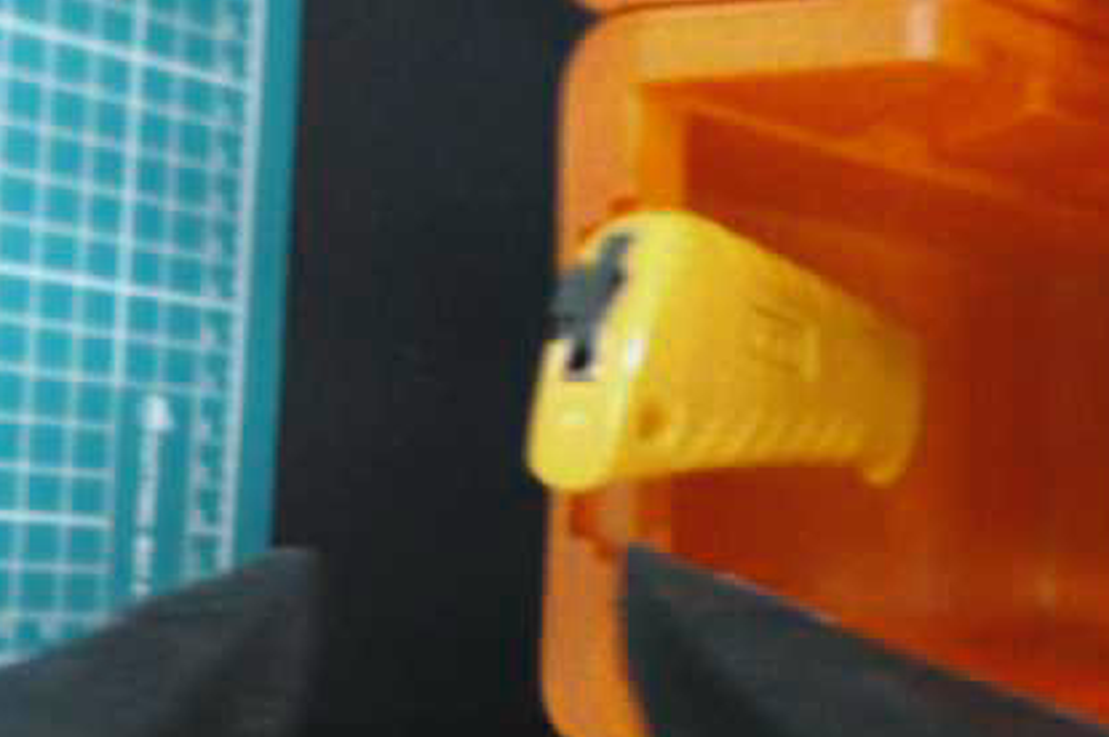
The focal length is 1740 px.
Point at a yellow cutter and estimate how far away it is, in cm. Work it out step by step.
Location: (725, 380)
Endpoints: (718, 225), (727, 468)
Span in pixels = √((727 - 718)² + (468 - 225)²) = 243 px
Actual span ≈ 3.3 cm
Depth = focal length · actual span / span in pixels = 1740 · 3.3 / 243 = 23.6 cm
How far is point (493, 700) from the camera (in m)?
0.424
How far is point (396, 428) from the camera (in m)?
0.404
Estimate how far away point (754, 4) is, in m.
0.236
